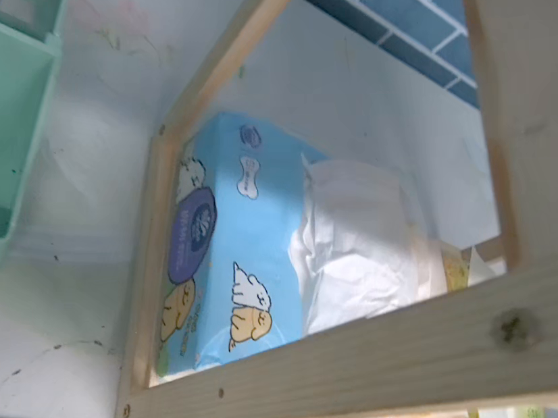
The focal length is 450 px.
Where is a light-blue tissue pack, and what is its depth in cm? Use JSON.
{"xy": [232, 294], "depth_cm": 21.0}
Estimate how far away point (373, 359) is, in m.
0.099
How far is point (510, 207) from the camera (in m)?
0.080
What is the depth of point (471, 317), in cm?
8.1
